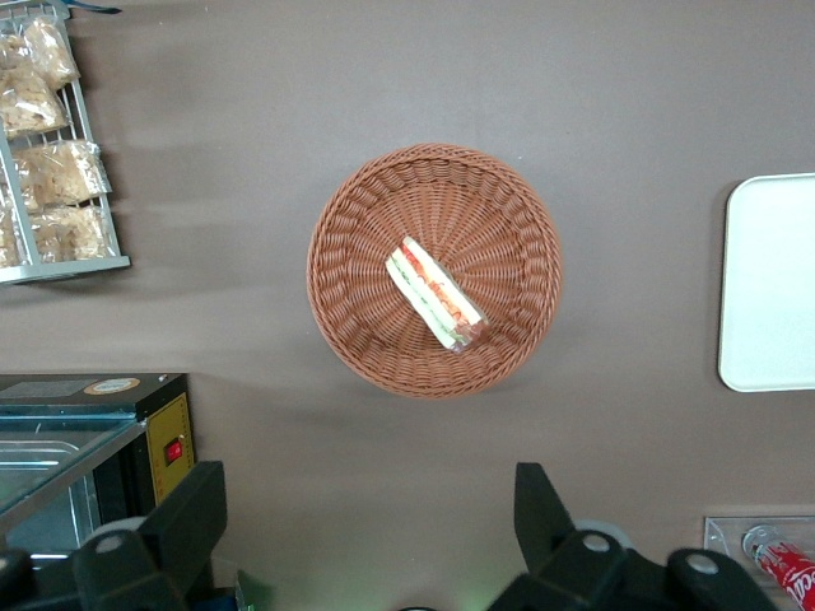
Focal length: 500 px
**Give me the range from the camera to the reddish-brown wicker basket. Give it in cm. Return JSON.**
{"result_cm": 59.6}

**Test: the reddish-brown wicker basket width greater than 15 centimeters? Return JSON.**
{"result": true}

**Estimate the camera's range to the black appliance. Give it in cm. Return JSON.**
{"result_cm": 51.6}

